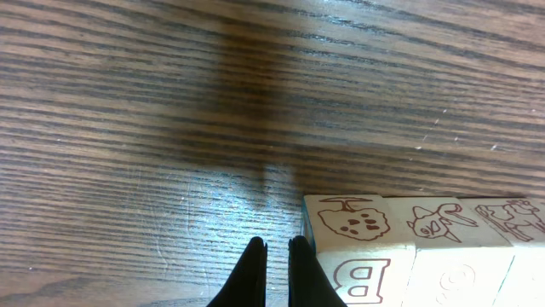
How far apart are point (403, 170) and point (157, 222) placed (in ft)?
0.320

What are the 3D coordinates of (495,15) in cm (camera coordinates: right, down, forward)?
(6.7, -4.2, 8.3)

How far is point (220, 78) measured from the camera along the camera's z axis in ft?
0.291

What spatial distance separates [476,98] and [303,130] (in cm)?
6.0

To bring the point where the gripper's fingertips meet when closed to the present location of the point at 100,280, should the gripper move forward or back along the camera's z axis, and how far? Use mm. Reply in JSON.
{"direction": "forward", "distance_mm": 26}

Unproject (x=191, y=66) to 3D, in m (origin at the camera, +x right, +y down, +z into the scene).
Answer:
(-0.026, -0.027, 0.087)

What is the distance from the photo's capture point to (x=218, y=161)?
100 millimetres

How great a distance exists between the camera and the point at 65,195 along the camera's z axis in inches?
4.10

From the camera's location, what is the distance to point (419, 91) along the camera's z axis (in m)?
0.092

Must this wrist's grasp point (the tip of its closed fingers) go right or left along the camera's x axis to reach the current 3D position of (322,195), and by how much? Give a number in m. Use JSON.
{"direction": "right", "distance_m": 0.020}

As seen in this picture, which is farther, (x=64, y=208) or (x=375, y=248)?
(x=64, y=208)

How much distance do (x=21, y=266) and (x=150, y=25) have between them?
0.117 m

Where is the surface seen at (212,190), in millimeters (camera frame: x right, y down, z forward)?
(-23, 14, 105)

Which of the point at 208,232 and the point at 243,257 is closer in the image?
the point at 243,257

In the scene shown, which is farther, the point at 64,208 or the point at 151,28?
the point at 64,208

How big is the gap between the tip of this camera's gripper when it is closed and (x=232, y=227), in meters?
0.023

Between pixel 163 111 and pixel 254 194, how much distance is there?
44mm

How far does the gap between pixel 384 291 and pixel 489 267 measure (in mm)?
33

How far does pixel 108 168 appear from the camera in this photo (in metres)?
0.100

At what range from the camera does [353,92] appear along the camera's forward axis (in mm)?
91

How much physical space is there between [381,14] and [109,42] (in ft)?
0.272

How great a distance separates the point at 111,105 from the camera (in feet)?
0.299

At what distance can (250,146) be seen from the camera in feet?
0.322

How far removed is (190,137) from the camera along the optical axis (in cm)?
9.6

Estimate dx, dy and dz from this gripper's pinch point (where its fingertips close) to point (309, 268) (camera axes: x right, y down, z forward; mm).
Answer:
(10, -4, -24)
